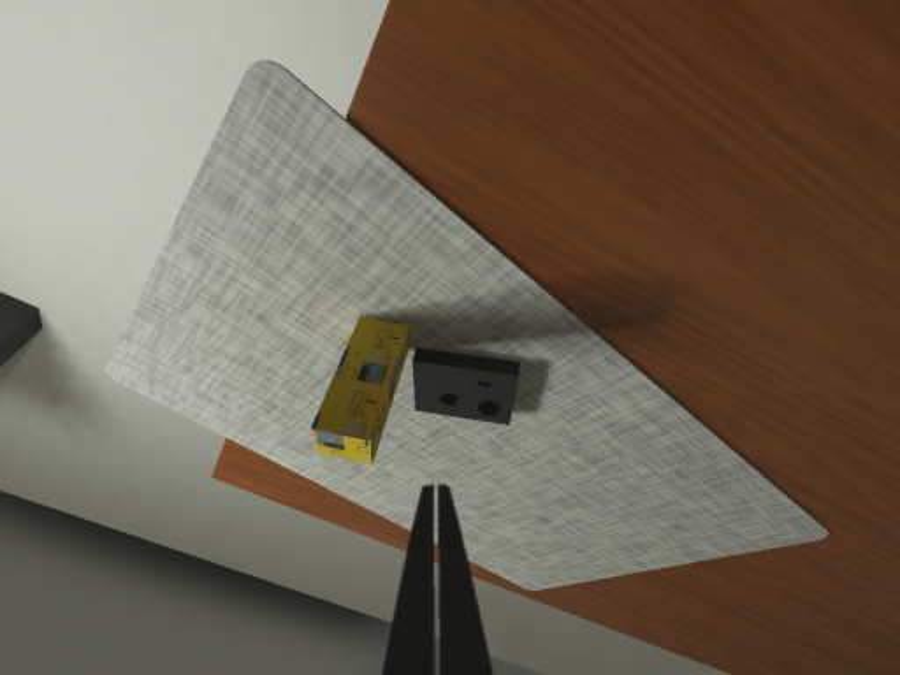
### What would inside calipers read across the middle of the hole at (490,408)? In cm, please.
2.2

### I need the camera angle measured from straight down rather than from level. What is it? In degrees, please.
47

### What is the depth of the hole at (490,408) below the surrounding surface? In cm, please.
0.8

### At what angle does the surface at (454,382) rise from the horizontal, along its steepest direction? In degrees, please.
0

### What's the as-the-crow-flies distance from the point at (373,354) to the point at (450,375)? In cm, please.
7.2

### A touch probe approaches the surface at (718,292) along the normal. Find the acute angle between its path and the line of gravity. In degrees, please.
0

